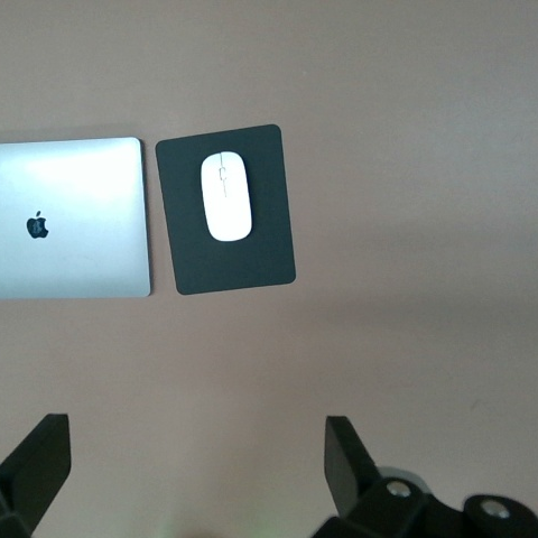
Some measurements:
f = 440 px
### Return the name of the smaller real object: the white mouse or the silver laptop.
white mouse

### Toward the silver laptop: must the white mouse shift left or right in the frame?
left

